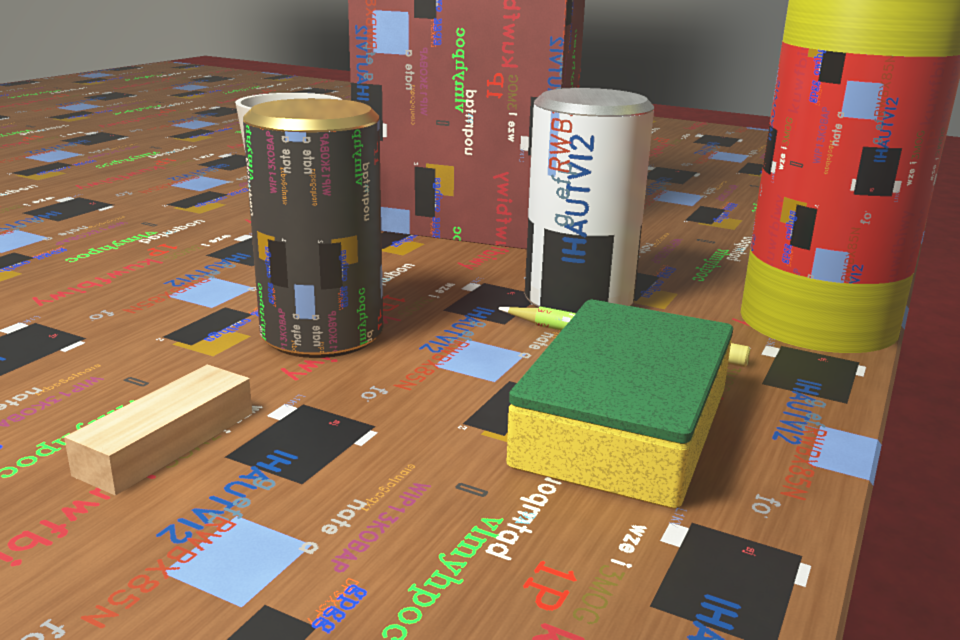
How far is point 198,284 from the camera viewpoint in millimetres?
548

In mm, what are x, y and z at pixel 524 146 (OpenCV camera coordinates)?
(30, -117, 597)

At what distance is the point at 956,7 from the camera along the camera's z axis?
41.4cm

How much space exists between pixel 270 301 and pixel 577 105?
189 mm

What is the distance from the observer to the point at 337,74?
18.404 ft

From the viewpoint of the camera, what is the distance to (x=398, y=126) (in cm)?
61.9

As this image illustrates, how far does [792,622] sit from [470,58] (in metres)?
0.416

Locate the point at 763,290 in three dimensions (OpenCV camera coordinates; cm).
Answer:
(15.8, -1.6, 49.5)

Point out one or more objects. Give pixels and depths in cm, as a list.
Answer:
- can [316, 224]: 42.5 cm
- sponge [621, 401]: 34.9 cm

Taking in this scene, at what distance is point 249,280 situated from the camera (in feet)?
1.825

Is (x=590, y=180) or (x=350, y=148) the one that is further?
(x=590, y=180)

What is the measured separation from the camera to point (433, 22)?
584 millimetres

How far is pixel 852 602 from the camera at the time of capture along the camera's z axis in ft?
4.034

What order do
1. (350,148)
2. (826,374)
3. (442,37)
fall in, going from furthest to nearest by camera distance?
(442,37) → (826,374) → (350,148)

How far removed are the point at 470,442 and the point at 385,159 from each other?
0.996 feet

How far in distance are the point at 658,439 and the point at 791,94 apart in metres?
0.221

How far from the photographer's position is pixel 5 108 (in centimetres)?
104.5

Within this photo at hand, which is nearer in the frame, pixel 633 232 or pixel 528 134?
pixel 633 232
